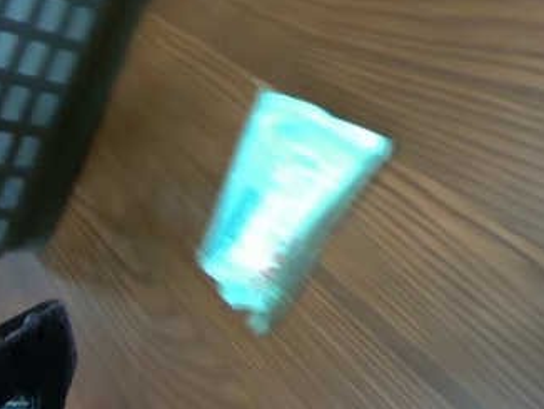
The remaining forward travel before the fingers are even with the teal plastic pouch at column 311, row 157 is 0.189 m.
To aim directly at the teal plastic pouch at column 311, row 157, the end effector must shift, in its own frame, down.
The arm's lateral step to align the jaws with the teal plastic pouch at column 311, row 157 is 0.014 m left.
